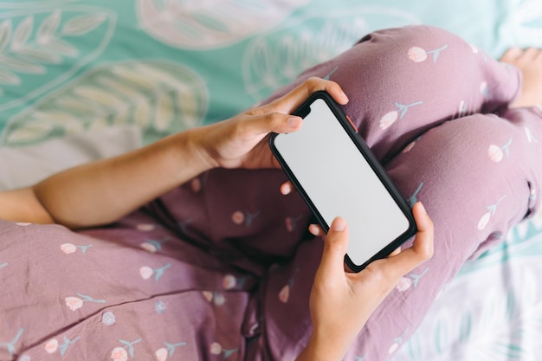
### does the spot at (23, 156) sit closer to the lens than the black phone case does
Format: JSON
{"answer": false}

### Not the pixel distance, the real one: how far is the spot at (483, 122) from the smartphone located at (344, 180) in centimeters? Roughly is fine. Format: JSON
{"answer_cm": 14}

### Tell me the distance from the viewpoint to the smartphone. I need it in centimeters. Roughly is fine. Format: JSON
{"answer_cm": 69}

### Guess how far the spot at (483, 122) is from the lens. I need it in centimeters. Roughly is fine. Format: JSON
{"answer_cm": 72}

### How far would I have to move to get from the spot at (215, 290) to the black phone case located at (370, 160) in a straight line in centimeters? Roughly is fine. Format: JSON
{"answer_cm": 21}

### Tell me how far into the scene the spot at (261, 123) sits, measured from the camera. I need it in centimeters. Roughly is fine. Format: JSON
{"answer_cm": 69}

